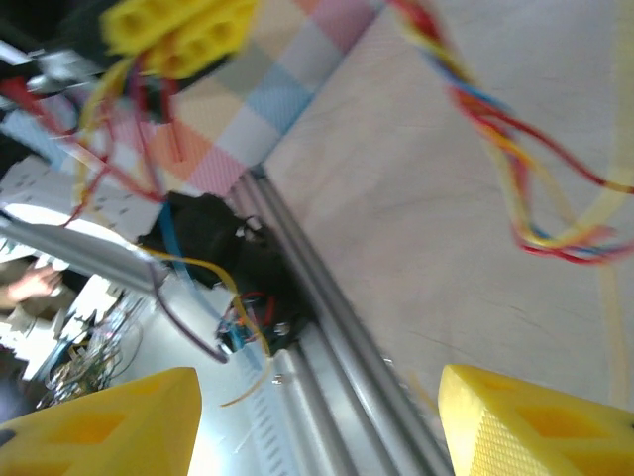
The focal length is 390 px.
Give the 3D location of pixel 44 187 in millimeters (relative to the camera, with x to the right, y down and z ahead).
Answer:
(-283, -54, 407)

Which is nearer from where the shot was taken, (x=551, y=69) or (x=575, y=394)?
(x=575, y=394)

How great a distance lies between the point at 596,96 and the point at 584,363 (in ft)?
0.615

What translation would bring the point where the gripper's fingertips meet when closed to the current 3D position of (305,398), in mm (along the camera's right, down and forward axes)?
(-7, 104, 247)

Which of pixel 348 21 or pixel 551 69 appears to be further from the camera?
pixel 348 21

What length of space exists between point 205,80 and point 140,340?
469 millimetres

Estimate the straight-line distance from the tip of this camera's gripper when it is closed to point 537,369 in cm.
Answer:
18.3

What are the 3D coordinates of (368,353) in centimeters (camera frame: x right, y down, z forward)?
(4.5, 9.2, 31.4)

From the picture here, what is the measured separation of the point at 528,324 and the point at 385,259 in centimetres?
13.6

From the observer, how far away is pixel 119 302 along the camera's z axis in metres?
0.894

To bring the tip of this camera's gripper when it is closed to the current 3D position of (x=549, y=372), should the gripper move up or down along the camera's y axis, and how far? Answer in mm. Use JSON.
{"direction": "down", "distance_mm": 39}

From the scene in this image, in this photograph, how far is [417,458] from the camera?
9.63 inches

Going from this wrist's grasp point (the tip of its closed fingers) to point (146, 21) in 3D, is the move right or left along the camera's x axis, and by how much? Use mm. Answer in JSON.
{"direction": "left", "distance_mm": 63}

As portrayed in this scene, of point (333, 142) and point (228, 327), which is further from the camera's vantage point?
point (333, 142)

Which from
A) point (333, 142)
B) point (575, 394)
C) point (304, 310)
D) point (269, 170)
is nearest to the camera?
point (575, 394)

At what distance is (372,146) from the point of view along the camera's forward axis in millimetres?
450

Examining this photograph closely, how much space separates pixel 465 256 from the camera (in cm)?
29.0

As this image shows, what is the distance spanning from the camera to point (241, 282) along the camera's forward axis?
1.370 ft

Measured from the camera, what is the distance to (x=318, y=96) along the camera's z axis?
2.088 ft

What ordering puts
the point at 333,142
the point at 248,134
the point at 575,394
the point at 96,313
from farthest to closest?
1. the point at 96,313
2. the point at 248,134
3. the point at 333,142
4. the point at 575,394

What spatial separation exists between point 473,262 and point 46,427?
10.68 inches

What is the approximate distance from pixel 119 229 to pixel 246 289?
0.141 m

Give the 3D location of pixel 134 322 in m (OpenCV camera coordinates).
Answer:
(-0.353, 0.165, 0.767)

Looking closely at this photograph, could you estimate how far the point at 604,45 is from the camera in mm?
286

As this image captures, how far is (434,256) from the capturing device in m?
0.311

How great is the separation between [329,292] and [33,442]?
0.330m

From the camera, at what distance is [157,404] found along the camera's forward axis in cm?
7.3
